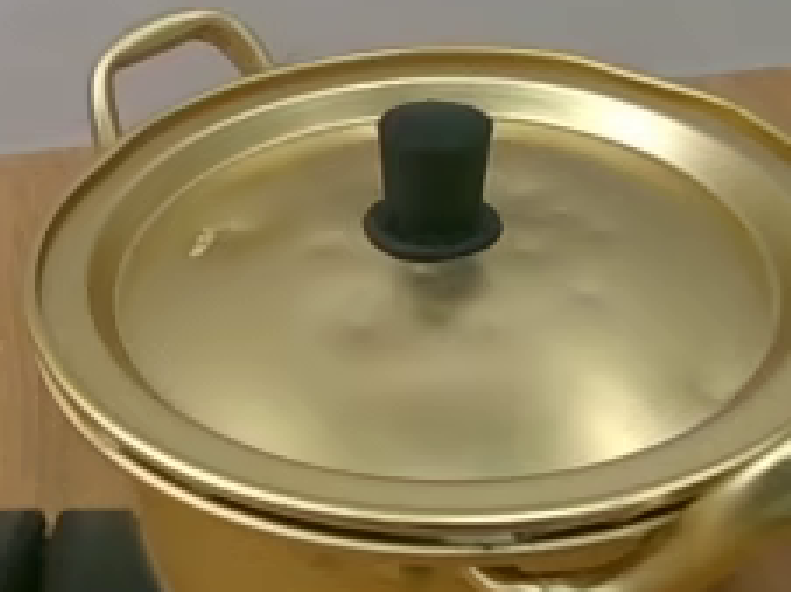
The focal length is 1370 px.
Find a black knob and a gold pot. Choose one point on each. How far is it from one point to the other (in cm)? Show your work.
Black knob: at (435, 145), depth ~ 26.2 cm
Gold pot: at (467, 352), depth ~ 25.1 cm
Difference across the image ~ 3.9 cm
Depth difference = 26.2 - 25.1 = 1.1 cm
Straight-line distance = sqrt(difference across the image**2 + depth difference**2) = sqrt(3.9**2 + 1.1**2) = 4.1 cm
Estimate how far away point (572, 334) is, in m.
0.252
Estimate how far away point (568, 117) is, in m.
0.331
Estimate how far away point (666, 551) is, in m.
0.211
